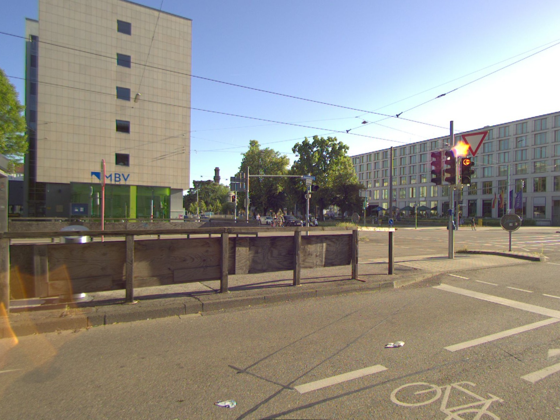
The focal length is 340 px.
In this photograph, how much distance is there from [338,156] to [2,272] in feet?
202

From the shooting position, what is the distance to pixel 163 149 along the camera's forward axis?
38475 mm

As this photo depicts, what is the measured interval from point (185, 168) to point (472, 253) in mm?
33408

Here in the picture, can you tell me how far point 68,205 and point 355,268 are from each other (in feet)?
97.0

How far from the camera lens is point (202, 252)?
18.5 ft

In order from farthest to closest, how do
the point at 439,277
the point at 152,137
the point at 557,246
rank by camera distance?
the point at 152,137
the point at 557,246
the point at 439,277

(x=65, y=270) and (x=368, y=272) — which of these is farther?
(x=368, y=272)

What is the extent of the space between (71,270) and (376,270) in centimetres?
624

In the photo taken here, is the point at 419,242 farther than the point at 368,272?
Yes

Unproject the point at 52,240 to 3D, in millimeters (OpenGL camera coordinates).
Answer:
(-3038, -401, -4748)

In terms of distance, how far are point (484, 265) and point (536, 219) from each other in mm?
76098

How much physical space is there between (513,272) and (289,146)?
200 ft

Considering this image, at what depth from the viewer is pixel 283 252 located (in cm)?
641

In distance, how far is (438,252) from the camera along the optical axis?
12186 millimetres

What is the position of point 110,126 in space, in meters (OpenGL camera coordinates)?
(-17.21, 8.17, -36.01)

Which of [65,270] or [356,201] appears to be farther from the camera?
[356,201]

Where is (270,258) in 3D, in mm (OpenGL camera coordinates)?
(-162, -849, -6270)

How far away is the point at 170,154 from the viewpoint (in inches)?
1528

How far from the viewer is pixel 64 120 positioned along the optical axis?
34189 mm

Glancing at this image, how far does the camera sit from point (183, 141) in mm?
39432

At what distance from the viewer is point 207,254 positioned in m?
5.68

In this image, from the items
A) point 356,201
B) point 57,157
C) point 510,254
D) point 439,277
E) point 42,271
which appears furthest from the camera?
point 356,201

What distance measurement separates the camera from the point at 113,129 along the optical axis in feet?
119
